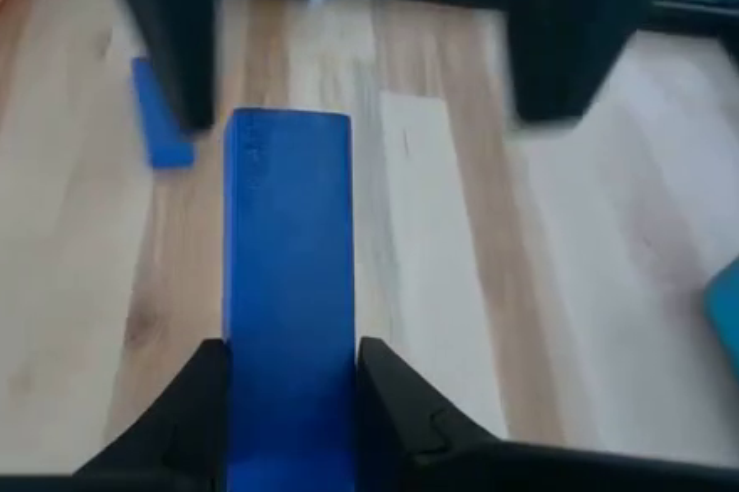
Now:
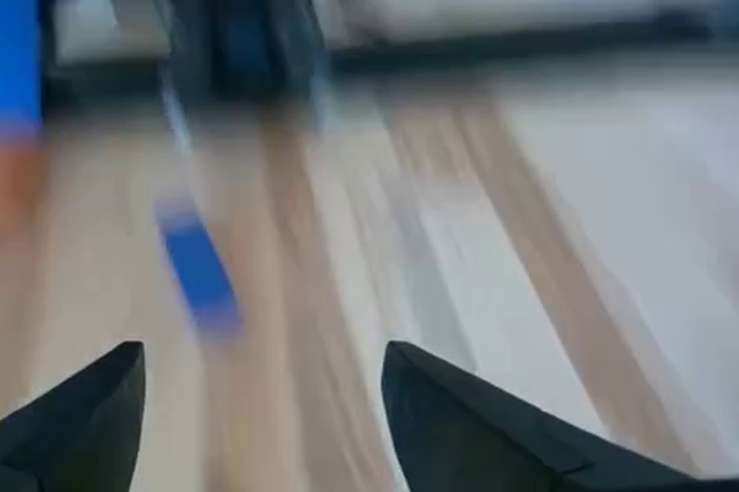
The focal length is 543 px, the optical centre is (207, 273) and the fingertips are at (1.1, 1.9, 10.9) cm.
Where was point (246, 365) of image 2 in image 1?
[191, 201]
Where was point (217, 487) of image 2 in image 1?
[143, 302]
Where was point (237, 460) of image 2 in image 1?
[166, 280]
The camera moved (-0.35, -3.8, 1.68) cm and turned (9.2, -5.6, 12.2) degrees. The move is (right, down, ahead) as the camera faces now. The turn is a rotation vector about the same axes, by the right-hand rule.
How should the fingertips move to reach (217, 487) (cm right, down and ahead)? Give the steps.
In image 1: (143, 302)
Lens distortion: small
Corrected for the turn = (143, 302) rotated by (-9.2, 5.6, -12.2) degrees = (212, 397)
Shift in y = 397 − 487 = -90 px
Pixels from centre = 397 − 273 = 124 px
Depth = (focal length × move down − pixels from centre × move ahead) ÷ shift = (543 × (-3.8) − 124 × 1.68) ÷ (-90) = (-2063.4 − 208.32) ÷ (-90) = -2271.72 ÷ (-90) = 25.2 cm
Right of the camera = (x − centre x) × depth ÷ focal length = (217 − 207) × 25.2 ÷ 543 = 0.5 cm
Down from the camera = (y − centre y) × depth ÷ focal length = (487 − 273) × 25.2 ÷ 543 = 9.9 cm
Offset = (right, down, depth) − fingertips = (0.5, 9.9, 25.2) − (1.1, 1.9, 10.9) = (-0.6, 8.0, 14.3) cm
If I closed now, would that point be between the fingertips? no
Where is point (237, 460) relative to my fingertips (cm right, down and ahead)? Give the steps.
In image 1: (166, 280)
Lens distortion: small
Corrected for the turn = (166, 280) rotated by (-9.2, 5.6, -12.2) degrees = (230, 370)
Shift in y = 370 − 460 = -90 px
Pixels from centre = 370 − 273 = 97 px
Depth = (focal length × move down − pixels from centre × move ahead) ÷ shift = (543 × (-3.8) − 97 × 1.68) ÷ (-90) = (-2063.4 − 162.96) ÷ (-90) = -2226.36 ÷ (-90) = 24.7 cm
Right of the camera = (x − centre x) × depth ÷ focal length = (237 − 207) × 24.7 ÷ 543 = 1.4 cm
Down from the camera = (y − centre y) × depth ÷ focal length = (460 − 273) × 24.7 ÷ 543 = 8.5 cm
Offset = (right, down, depth) − fingertips = (1.4, 8.5, 24.7) − (1.1, 1.9, 10.9) = (0.3, 6.6, 13.8) cm
If I closed now, would that point be between the fingertips? no
